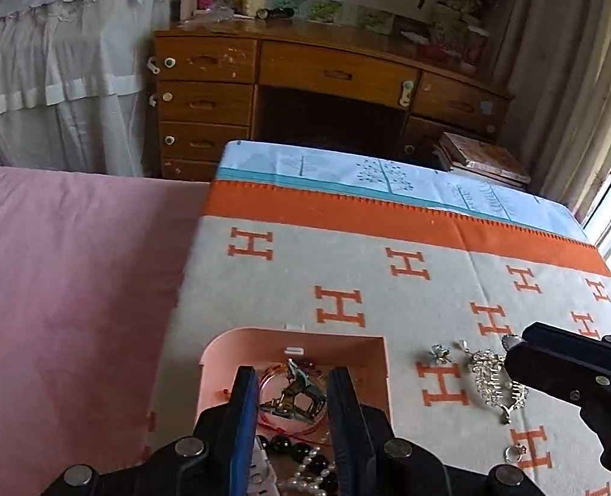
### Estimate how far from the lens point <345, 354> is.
278 mm

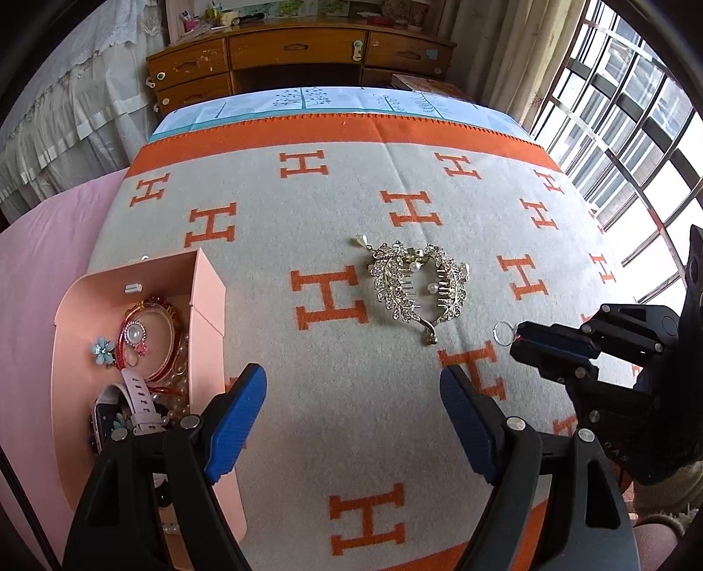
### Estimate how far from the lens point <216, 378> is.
137 mm

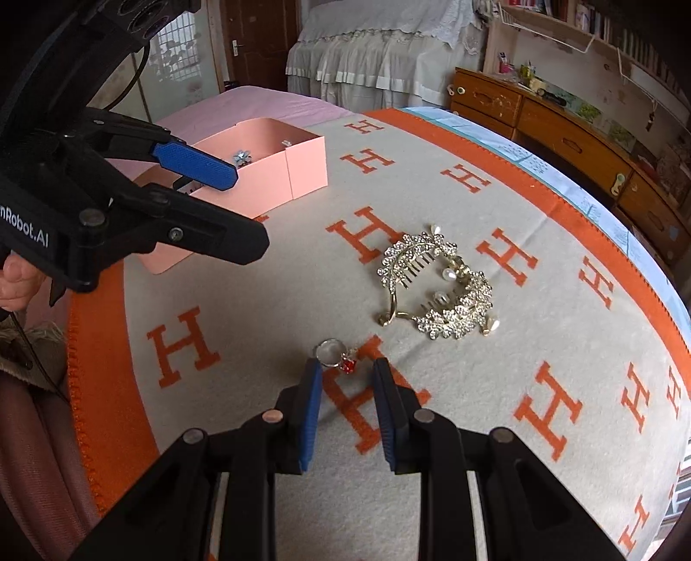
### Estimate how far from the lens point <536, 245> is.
183 mm

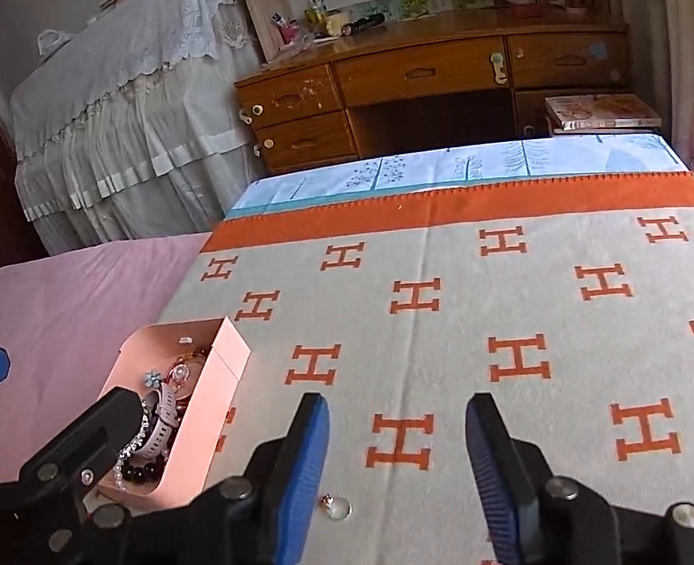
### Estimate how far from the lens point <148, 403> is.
369 mm

